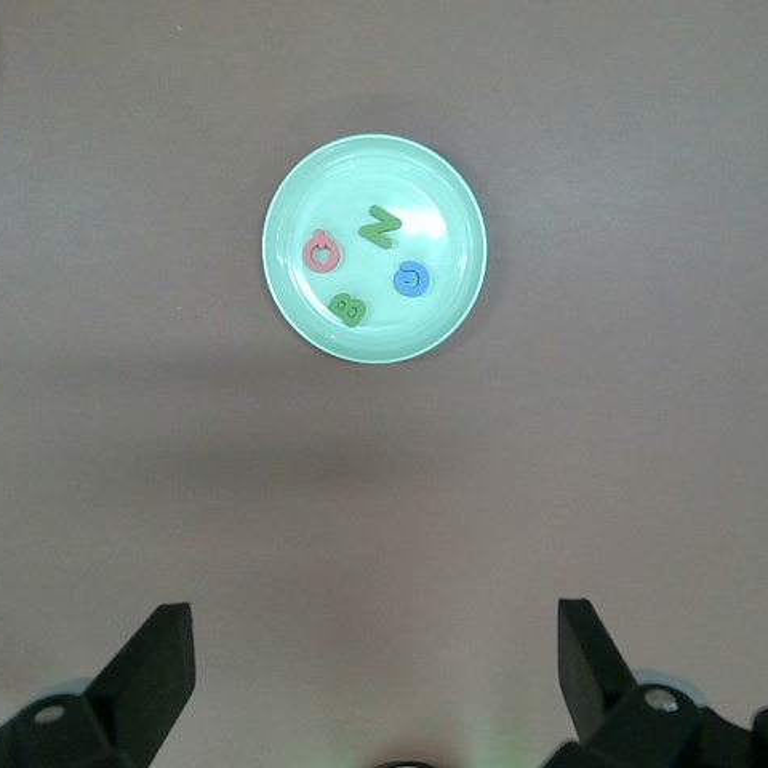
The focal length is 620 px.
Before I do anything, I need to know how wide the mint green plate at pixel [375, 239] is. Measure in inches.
About 7.7 inches

